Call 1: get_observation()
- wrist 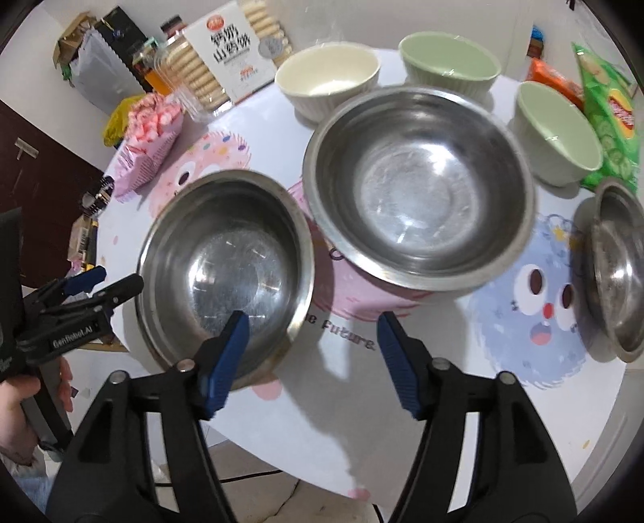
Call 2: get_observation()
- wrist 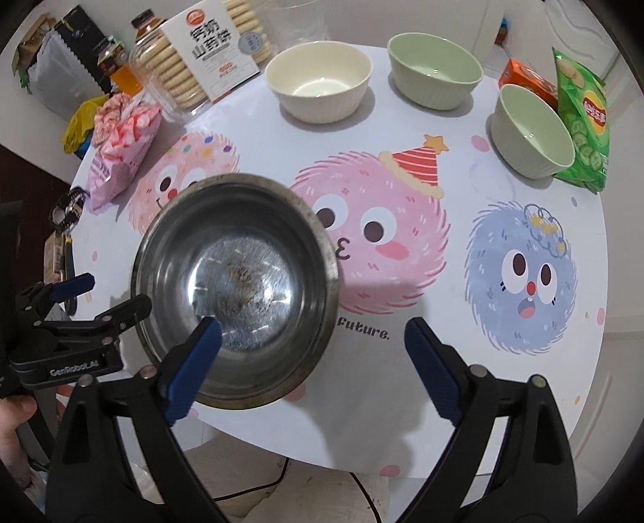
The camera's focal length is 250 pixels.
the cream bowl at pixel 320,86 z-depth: 10.6 inches
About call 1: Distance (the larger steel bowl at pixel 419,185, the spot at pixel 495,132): 3.6 inches
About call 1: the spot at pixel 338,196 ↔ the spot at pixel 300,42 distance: 8.8 inches
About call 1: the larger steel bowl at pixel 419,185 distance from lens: 8.1 inches
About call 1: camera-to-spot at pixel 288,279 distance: 8.1 inches
